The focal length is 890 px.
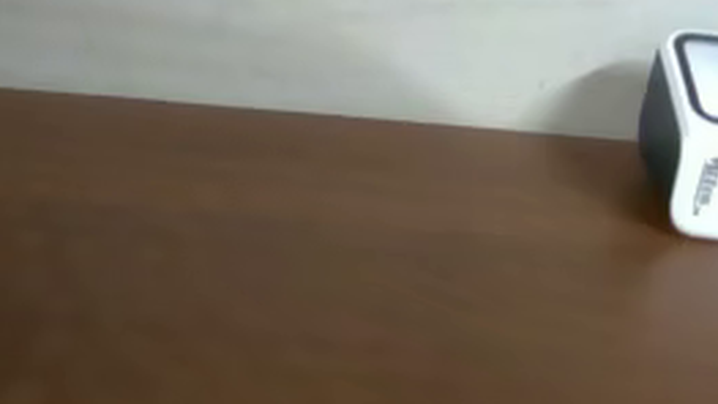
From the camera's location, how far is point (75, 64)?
0.621 m

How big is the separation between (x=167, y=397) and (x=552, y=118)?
1.241ft

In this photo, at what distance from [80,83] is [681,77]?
401 millimetres

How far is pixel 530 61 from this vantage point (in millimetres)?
618

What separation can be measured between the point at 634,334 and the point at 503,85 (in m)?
0.245

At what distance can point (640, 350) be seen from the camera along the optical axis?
1.378 feet

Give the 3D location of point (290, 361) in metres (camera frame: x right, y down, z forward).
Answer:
(-0.030, 0.070, 0.387)

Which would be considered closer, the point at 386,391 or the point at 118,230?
the point at 386,391

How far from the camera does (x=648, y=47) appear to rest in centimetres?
61.2

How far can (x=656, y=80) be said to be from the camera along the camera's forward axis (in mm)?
562

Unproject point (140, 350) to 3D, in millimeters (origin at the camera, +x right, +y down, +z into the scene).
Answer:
(-96, 65, 384)

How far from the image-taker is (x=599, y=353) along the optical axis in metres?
0.414

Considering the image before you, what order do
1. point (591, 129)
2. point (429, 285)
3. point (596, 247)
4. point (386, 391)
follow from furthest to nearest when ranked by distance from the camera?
point (591, 129), point (596, 247), point (429, 285), point (386, 391)

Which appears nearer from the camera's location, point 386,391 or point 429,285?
point 386,391

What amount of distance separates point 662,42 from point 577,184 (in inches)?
4.93

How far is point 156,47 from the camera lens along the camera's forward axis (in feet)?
2.019

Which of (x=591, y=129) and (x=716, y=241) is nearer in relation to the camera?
(x=716, y=241)

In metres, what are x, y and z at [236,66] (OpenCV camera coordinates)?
(-0.086, -0.094, 0.621)

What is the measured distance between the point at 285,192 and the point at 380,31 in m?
0.150

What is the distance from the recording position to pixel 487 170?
57.6 cm

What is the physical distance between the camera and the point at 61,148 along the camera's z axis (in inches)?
21.57

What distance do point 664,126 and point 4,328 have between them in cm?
38.8

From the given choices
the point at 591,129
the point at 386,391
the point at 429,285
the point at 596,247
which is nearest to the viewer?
the point at 386,391
